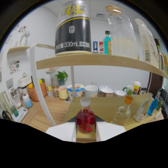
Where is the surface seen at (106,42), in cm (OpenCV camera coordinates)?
(6.8, -12.9, 16.2)

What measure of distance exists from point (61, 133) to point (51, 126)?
1.067ft

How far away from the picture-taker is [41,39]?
2.547ft

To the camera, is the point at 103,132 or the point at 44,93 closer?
the point at 103,132

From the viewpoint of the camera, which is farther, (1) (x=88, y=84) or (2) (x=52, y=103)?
(1) (x=88, y=84)

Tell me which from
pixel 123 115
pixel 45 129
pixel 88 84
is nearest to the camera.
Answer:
pixel 123 115

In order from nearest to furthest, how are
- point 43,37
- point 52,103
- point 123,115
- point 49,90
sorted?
point 123,115, point 52,103, point 49,90, point 43,37

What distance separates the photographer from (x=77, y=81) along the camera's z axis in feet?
6.587

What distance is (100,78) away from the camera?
1926 mm

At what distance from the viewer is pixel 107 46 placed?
164 mm

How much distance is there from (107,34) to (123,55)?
0.485ft

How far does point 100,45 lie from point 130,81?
5.048 feet

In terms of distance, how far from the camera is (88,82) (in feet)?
6.535

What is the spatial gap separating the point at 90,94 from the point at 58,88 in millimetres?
293

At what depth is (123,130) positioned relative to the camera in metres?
0.057

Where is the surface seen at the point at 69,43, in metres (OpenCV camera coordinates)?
(-0.017, -0.046, 0.063)

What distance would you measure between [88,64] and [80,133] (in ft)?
0.525

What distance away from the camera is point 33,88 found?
0.432m

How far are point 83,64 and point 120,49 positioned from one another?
0.061 metres

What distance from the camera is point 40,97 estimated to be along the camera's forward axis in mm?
76

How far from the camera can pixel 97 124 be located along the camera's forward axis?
0.085 meters

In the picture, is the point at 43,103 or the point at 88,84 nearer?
the point at 43,103

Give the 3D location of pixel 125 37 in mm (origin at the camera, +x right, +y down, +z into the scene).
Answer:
(59, -67, 58)
